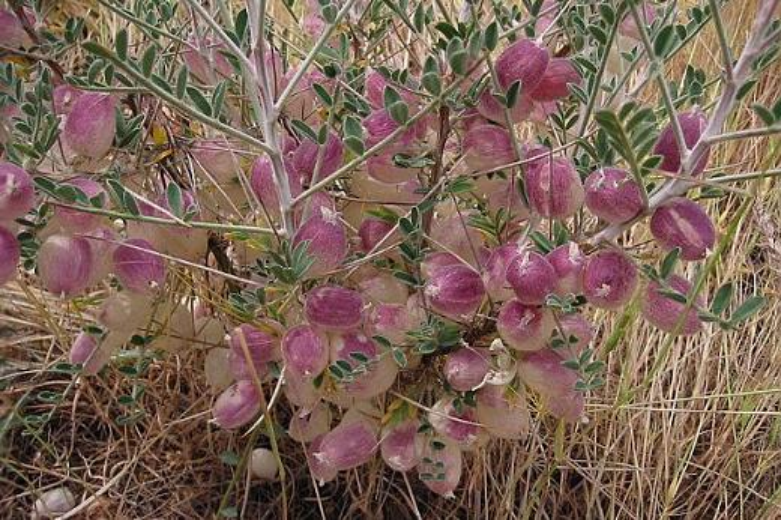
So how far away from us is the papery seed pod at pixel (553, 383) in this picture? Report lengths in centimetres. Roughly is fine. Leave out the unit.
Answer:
55
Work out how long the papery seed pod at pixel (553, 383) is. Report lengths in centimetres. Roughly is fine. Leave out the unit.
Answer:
3
